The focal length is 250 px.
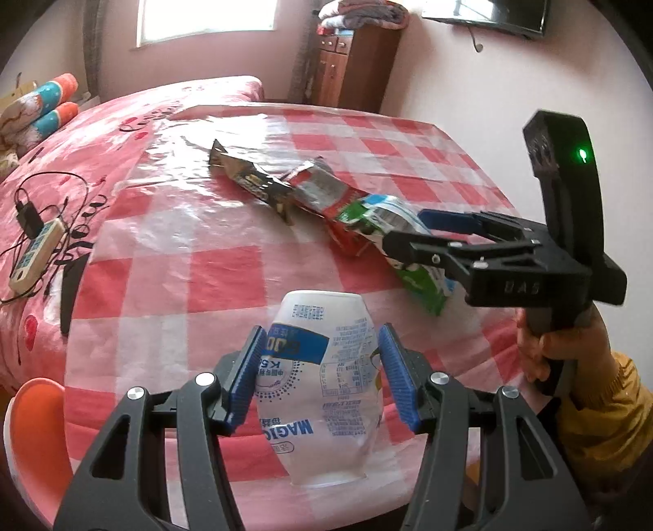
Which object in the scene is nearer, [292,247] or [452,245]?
[452,245]

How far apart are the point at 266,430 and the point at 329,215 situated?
16.6 centimetres

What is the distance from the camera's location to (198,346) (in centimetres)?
13.8

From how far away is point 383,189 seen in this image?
278 mm

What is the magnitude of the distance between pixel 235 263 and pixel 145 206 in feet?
0.421

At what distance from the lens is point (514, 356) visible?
167mm

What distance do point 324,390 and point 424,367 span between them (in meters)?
0.043

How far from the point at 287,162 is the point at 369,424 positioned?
0.913 feet

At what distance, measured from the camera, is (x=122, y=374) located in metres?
0.112

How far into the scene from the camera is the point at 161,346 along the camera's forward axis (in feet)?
0.430

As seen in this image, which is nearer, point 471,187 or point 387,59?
point 471,187

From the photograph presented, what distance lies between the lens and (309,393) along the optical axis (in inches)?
3.77

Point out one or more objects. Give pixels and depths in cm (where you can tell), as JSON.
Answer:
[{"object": "bag", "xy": [373, 219], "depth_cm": 17.8}, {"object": "crushed plastic bottle", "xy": [322, 380], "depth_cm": 9.9}, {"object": "yellow sleeve", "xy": [608, 413]}, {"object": "table", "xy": [171, 262], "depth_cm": 17.0}, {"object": "red packet", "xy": [322, 196], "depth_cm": 21.7}, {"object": "dark foil wrapper", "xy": [248, 180], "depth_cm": 22.4}]

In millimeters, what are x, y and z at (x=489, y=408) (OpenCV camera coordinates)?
(56, 48, 61)

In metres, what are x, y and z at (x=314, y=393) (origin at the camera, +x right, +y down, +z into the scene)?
(-0.004, 0.054, 0.096)

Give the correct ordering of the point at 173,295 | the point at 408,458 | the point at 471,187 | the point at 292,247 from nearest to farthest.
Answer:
the point at 408,458 < the point at 173,295 < the point at 292,247 < the point at 471,187

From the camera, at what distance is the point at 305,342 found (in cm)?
10.6

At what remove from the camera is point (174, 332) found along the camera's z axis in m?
0.139
